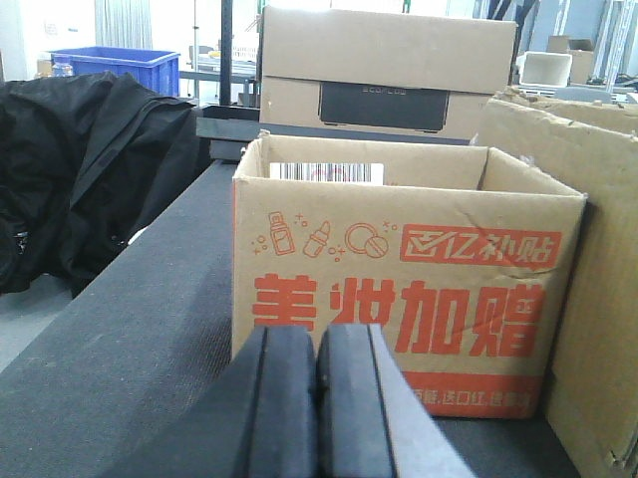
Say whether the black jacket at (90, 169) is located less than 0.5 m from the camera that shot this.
No
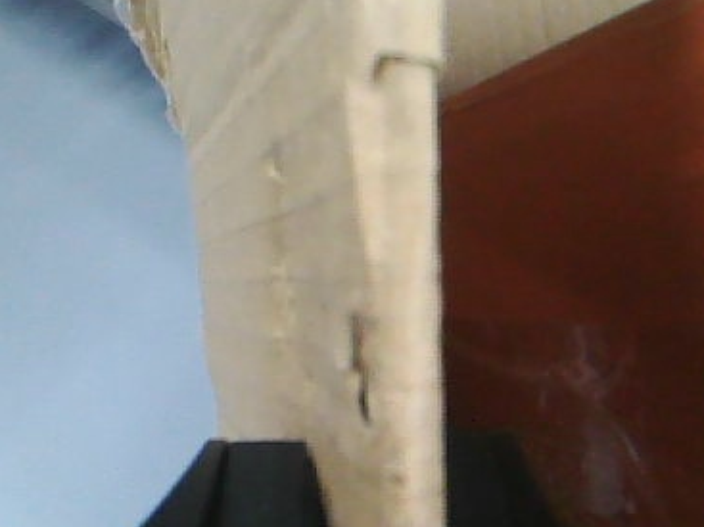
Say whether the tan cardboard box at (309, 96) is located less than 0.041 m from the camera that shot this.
No
